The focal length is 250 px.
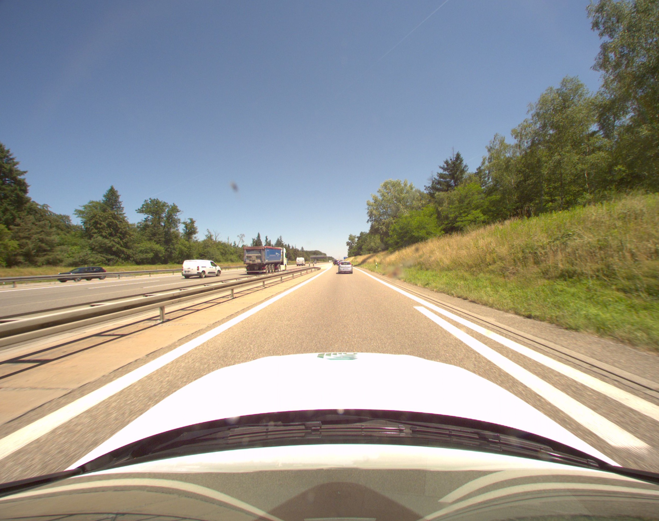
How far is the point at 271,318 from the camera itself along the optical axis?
21.4ft

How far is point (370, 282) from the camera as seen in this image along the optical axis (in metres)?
16.4

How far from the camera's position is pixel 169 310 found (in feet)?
25.8

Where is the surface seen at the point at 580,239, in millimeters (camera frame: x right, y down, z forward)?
(7535, -584, 7546)

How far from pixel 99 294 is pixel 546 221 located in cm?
2138

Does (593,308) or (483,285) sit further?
(483,285)

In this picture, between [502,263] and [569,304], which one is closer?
[569,304]

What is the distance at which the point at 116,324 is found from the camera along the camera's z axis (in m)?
6.19

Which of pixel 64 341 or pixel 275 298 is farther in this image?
pixel 275 298

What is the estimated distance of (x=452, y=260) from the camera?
14.2 m

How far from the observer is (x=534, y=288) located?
7338 mm

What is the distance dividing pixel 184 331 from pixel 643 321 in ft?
28.3

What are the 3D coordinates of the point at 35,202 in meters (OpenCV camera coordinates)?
(-75.40, -13.99, 62.22)

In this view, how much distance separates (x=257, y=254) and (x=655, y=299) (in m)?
27.0

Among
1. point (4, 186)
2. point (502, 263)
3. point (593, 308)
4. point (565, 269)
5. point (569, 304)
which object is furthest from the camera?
point (4, 186)

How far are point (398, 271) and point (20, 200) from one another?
253ft

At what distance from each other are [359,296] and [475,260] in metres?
6.17

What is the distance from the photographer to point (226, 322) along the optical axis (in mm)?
6138

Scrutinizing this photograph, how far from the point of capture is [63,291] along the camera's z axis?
13918 mm

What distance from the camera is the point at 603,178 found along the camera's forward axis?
72.3 ft

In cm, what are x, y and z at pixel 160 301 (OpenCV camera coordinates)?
(-424, 102, 602)

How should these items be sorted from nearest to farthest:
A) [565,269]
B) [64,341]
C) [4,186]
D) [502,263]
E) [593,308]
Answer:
[64,341] → [593,308] → [565,269] → [502,263] → [4,186]

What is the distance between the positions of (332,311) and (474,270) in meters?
7.73
